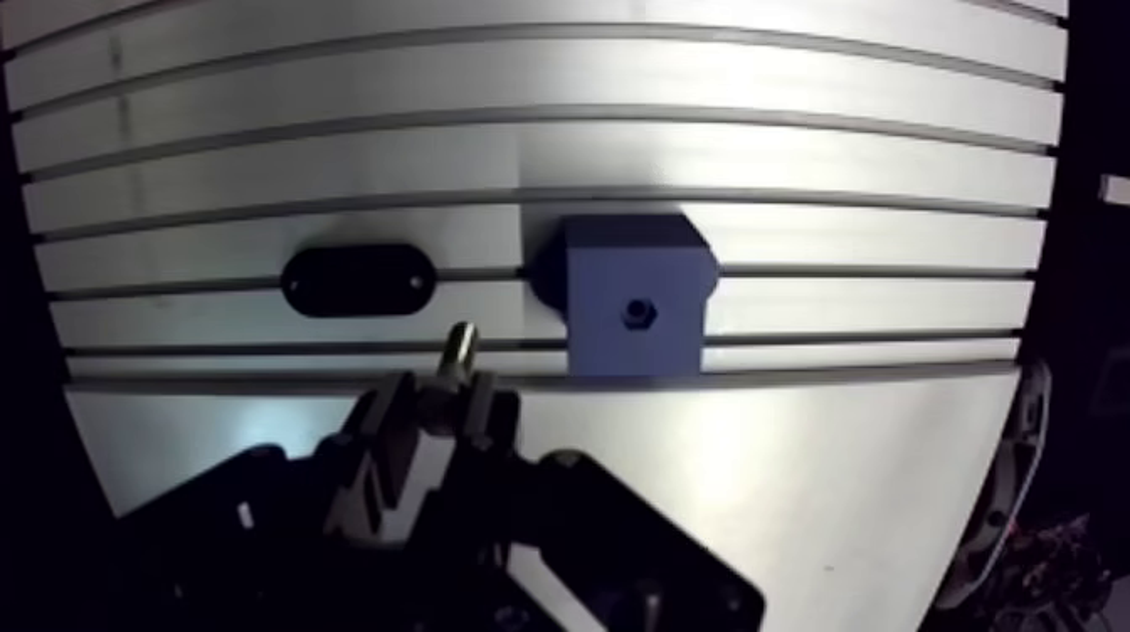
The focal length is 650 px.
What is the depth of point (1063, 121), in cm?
36.0
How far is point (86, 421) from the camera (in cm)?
43.8
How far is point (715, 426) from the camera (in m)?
0.444
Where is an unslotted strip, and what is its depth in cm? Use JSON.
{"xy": [602, 155], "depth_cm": 37.4}
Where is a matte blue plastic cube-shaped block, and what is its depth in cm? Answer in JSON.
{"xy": [641, 264], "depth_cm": 33.1}
